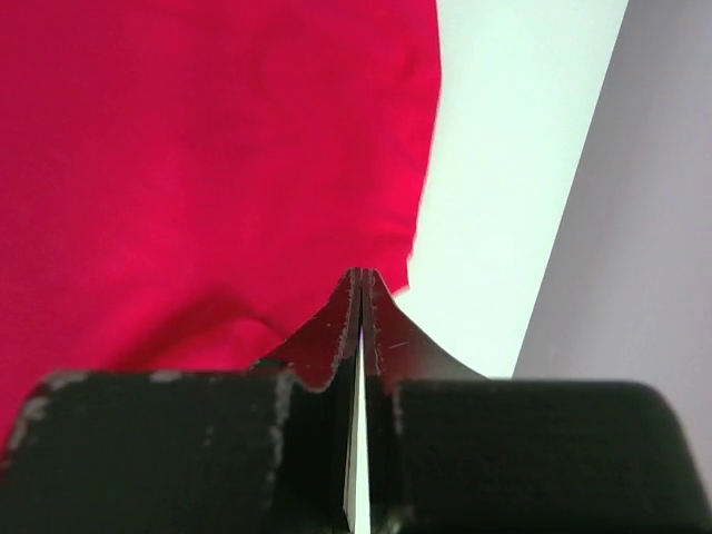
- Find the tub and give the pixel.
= Not visible
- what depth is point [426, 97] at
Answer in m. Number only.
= 0.264
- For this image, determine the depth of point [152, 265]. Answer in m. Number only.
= 0.216
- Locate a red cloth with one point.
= [201, 166]
